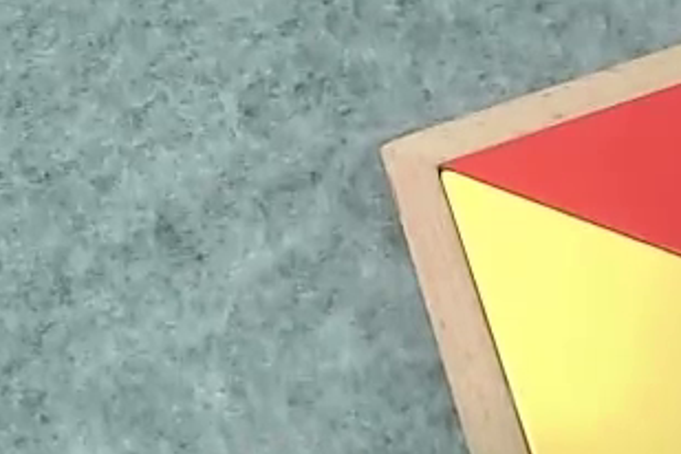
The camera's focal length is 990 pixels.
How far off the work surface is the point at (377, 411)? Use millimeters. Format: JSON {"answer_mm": 0}
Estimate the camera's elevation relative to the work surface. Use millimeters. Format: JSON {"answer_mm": 172}
